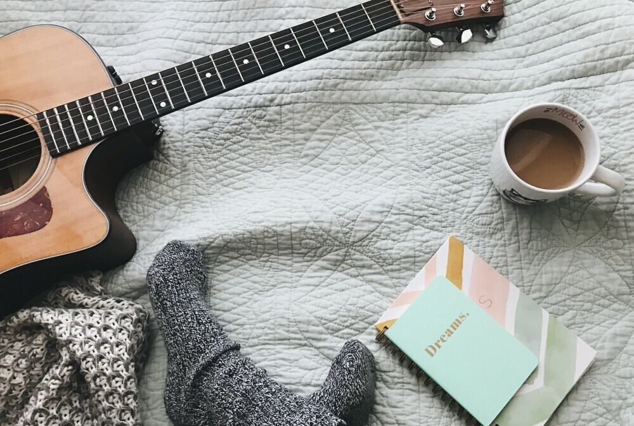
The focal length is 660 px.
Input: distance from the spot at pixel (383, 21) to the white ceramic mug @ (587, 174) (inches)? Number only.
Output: 11.0
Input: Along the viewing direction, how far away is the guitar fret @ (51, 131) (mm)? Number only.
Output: 723
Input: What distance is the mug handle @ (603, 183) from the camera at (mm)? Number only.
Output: 705
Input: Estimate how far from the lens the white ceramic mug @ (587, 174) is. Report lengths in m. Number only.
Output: 0.692
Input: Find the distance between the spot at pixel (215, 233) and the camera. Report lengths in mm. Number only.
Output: 783
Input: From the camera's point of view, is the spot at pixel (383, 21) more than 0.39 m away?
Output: Yes
